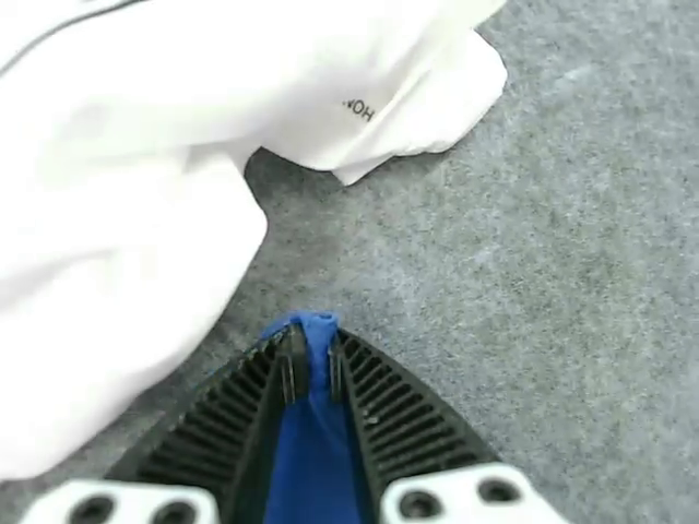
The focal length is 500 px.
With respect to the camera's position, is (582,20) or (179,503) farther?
(582,20)

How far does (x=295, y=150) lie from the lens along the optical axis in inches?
5.17

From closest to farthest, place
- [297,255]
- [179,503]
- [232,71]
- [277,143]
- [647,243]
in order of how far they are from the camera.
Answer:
1. [179,503]
2. [232,71]
3. [277,143]
4. [297,255]
5. [647,243]

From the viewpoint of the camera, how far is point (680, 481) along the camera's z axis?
0.175 meters

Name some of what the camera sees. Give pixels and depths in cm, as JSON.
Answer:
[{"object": "white shirt", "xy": [131, 164], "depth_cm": 9.1}]

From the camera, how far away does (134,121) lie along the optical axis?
87 millimetres

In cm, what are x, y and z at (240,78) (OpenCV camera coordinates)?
(-1.8, -3.3, 9.3)

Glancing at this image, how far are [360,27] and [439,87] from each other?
39mm

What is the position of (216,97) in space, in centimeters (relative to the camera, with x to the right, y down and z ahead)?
(-2.2, -2.9, 9.2)

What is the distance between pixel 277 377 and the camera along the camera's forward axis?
0.113 m

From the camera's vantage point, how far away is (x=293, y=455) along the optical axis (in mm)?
127

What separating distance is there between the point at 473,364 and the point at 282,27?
0.115 meters

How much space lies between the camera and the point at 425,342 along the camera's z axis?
157mm

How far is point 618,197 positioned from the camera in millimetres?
168

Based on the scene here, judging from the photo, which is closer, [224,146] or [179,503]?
[179,503]

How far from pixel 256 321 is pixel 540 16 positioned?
0.434 feet

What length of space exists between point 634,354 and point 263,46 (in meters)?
0.156

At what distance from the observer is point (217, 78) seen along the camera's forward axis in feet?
0.298
